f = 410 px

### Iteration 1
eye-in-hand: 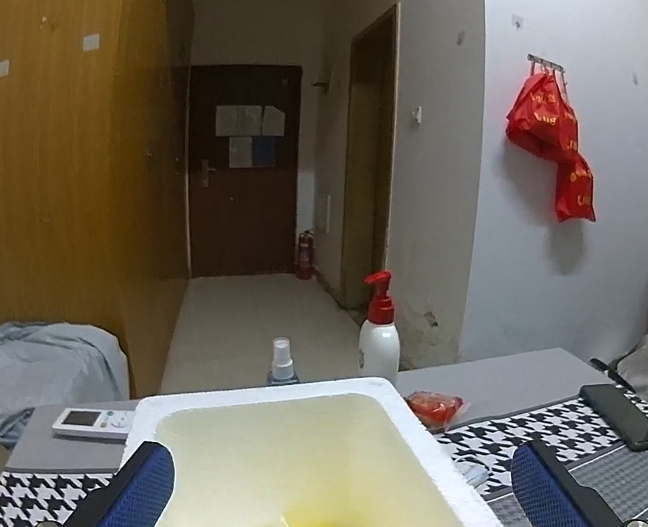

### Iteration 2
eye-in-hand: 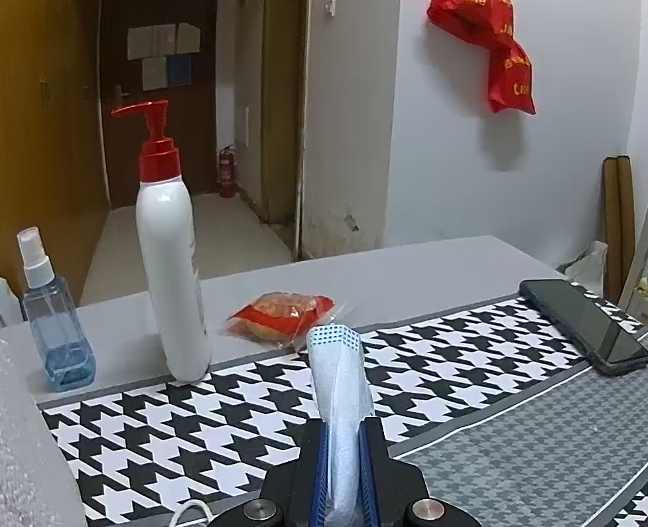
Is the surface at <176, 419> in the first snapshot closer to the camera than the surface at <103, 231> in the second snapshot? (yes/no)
Yes

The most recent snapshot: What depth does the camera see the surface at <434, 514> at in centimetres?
7


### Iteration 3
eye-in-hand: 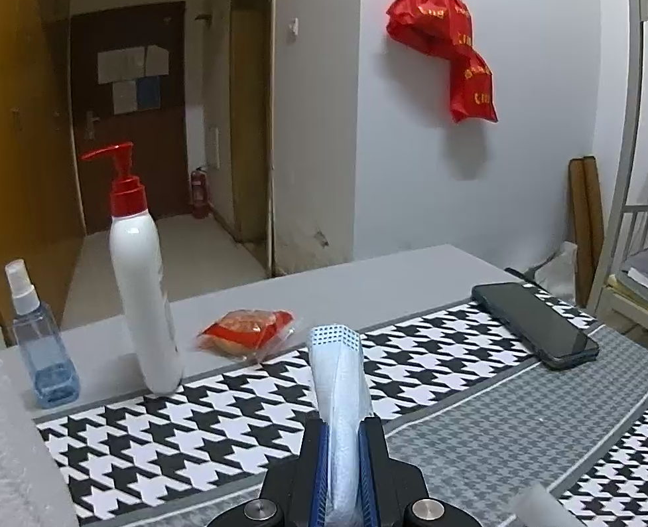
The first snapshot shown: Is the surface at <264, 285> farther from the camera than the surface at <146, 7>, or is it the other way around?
surface at <264, 285>

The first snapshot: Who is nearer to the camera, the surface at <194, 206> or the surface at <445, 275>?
surface at <445, 275>

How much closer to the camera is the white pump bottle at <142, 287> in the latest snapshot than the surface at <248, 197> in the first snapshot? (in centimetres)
358

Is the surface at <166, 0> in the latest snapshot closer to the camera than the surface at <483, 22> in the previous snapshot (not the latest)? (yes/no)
No

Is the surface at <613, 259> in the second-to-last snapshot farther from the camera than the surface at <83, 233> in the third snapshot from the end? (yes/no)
Yes

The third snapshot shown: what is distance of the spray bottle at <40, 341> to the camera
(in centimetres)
27

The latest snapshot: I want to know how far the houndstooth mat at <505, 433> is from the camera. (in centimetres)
27

